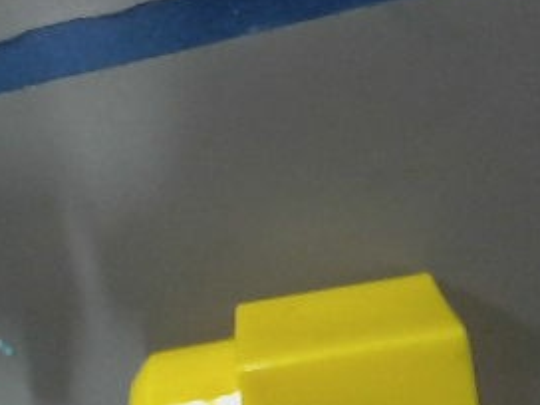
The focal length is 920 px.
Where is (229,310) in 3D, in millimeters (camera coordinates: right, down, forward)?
(-8, 21, 178)

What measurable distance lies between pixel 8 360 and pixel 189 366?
44mm

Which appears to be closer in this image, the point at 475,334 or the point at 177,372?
the point at 177,372

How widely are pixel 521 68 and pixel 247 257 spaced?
0.200ft

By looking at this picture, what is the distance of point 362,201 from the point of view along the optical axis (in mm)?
174

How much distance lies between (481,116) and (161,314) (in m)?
0.071

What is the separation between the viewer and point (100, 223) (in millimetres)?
173

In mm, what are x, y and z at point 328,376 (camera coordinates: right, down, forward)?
(9, 27, 146)

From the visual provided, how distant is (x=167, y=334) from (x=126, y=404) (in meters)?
0.017

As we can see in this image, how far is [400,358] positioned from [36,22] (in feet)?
0.285

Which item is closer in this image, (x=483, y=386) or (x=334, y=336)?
(x=334, y=336)

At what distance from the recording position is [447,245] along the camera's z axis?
6.92 inches

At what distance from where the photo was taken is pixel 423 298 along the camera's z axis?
0.161m

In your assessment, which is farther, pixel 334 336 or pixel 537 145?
pixel 537 145

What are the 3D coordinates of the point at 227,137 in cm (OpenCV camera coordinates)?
(-0.8, -1.2, 17.0)

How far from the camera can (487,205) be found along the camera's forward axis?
17.4cm

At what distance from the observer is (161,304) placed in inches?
6.98

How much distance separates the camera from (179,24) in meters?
0.165

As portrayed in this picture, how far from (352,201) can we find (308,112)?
0.062ft

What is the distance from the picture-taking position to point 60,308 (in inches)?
6.97

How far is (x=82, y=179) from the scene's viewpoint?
17.2 cm
